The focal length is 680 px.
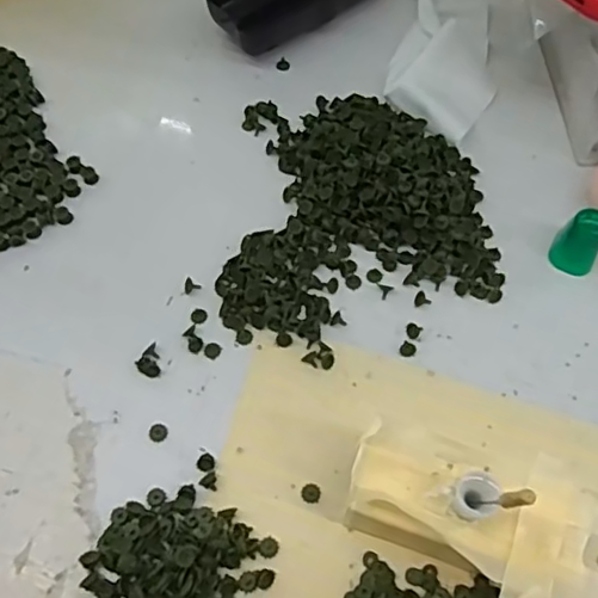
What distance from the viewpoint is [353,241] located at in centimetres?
31.9

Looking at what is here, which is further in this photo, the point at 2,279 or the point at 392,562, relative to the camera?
the point at 2,279

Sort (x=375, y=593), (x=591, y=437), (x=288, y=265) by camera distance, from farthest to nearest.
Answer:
(x=288, y=265) > (x=591, y=437) > (x=375, y=593)

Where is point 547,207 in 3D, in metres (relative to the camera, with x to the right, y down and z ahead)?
(0.122, -0.045, 0.330)

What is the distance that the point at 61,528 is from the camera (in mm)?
265

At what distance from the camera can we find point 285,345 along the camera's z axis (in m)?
0.30

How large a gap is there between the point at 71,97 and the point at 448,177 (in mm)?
206

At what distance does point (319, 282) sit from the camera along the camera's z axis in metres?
0.31

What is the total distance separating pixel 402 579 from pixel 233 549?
63 millimetres

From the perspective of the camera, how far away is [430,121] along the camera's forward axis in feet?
1.13

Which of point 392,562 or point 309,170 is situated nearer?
point 392,562

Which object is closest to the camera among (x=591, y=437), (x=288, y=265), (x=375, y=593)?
(x=375, y=593)

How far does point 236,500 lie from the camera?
26.7cm

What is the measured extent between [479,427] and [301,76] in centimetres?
21.1

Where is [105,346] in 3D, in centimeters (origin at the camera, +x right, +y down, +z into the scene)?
(-8.3, 2.0, 29.8)

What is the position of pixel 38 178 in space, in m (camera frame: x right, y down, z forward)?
(-0.127, -0.059, 0.334)

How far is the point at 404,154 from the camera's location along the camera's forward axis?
1.043ft

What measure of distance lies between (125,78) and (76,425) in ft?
0.65

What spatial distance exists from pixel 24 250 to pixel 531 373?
0.24m

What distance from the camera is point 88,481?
0.893 ft

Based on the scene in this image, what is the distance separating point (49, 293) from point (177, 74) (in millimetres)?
146

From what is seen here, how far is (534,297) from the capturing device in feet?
1.00

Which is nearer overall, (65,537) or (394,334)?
(65,537)
